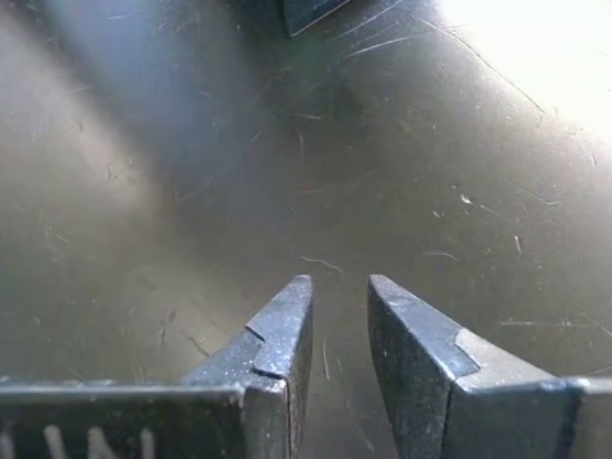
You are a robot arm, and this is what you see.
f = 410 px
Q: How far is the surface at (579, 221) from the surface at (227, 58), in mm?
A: 231
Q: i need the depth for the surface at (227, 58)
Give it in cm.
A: 27.7
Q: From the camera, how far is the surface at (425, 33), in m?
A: 0.263
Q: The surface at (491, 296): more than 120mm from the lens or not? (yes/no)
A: yes
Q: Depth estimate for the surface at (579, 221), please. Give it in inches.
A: 7.9
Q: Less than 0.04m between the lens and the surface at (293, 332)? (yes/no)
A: no
